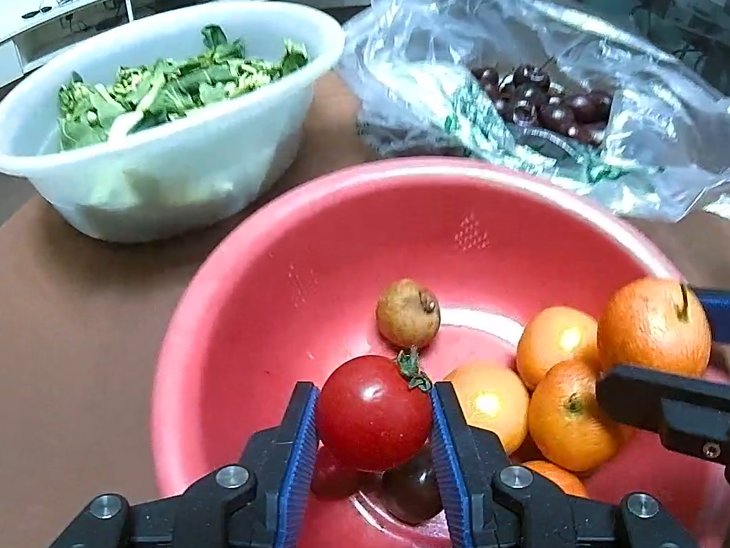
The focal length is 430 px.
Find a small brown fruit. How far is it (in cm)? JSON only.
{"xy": [408, 313], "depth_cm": 18.3}
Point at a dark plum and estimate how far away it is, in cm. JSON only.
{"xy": [411, 490], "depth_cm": 13.7}
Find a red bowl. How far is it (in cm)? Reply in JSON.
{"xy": [262, 286], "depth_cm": 15.9}
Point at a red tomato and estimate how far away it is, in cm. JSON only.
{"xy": [374, 412], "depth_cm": 10.9}
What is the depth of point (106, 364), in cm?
18.6
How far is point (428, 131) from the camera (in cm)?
22.4
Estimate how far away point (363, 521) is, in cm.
14.6
